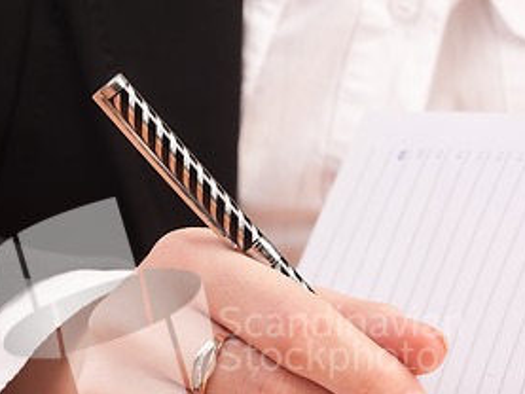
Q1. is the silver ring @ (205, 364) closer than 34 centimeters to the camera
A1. No

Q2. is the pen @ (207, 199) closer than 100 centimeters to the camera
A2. Yes

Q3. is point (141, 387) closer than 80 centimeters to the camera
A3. Yes

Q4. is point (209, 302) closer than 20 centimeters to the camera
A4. No

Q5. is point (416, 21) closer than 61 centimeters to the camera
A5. No

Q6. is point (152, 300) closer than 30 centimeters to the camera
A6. No

